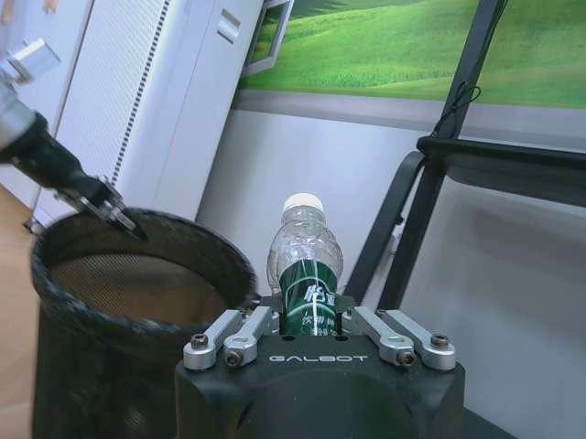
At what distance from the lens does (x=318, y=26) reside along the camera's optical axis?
1248mm

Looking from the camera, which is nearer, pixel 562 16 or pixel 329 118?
pixel 562 16

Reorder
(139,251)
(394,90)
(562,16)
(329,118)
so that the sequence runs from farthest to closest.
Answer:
(329,118), (394,90), (562,16), (139,251)

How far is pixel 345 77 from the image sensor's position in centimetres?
114.3

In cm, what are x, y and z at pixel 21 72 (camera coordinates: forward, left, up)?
(34.9, 26.1, 14.8)

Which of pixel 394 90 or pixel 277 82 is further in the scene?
pixel 277 82

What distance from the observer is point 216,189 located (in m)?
1.462

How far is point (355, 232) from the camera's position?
3.420 ft

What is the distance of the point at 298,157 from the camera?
1.216 m

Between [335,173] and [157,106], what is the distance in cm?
54.8

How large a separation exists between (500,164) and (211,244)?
493 millimetres

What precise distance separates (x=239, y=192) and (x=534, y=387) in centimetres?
105.1

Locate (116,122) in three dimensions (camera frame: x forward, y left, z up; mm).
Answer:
(993, 476, 281)

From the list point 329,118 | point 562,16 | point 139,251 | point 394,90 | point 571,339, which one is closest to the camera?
point 139,251

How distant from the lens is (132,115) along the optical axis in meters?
0.951

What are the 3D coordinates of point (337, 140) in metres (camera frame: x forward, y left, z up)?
(1.128, -0.155, 0.260)

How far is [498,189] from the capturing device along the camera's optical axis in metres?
0.779

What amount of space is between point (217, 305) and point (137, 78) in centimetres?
74.7

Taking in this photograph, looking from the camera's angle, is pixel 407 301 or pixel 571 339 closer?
pixel 571 339

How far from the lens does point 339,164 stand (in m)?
1.113

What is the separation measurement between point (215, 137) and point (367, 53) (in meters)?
0.542

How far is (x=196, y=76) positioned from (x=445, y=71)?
68.8cm

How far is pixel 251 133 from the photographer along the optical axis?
1381 mm
